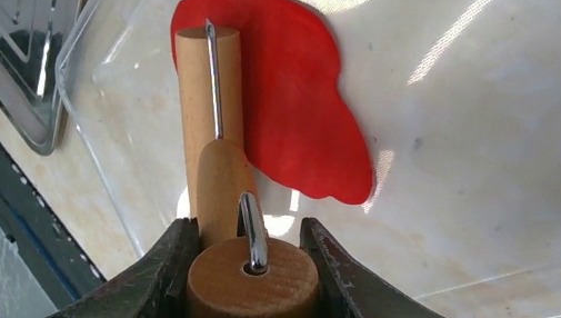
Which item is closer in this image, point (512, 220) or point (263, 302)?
point (263, 302)

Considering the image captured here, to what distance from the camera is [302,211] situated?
25.2 centimetres

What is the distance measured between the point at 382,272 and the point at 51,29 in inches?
11.45

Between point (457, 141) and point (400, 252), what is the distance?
61 mm

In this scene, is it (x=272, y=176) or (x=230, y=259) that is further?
(x=272, y=176)

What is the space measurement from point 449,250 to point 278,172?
90 mm

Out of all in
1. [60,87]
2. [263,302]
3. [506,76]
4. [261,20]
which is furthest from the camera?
[60,87]

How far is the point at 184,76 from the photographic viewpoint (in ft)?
0.720

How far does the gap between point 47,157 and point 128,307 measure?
0.393 meters

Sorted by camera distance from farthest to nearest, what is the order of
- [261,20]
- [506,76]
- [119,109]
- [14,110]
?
[14,110] → [119,109] → [261,20] → [506,76]

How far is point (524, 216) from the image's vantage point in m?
0.182

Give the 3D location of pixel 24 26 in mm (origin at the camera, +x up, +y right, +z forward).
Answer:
(106, -204, 375)

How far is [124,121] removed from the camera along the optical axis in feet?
1.078

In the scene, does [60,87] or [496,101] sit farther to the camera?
[60,87]

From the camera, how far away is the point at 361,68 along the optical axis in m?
0.205

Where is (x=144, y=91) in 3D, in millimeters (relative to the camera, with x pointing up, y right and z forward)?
(43, -86, 304)

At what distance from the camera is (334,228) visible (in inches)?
9.53

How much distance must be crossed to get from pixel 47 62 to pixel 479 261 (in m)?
0.335

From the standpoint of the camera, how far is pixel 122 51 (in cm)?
30.5

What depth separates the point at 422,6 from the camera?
18.1 centimetres

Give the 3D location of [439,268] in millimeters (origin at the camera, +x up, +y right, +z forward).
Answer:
(-48, 70, 212)

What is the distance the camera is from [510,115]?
0.174 m

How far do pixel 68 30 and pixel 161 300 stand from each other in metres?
0.302
